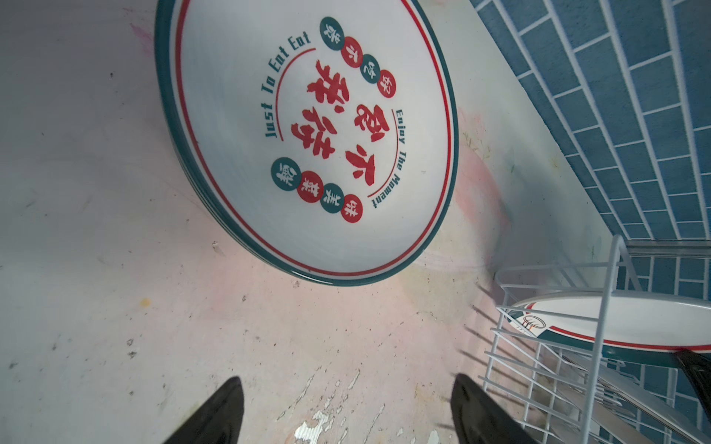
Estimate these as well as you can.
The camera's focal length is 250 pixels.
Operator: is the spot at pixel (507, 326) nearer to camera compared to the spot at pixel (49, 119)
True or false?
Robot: False
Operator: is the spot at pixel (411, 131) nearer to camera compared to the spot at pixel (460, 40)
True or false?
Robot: True
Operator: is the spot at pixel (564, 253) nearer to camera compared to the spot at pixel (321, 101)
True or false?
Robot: False
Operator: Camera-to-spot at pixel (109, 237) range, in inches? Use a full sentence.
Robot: Seen from the camera, the spot at pixel (109, 237) lies at a depth of 5.2in.
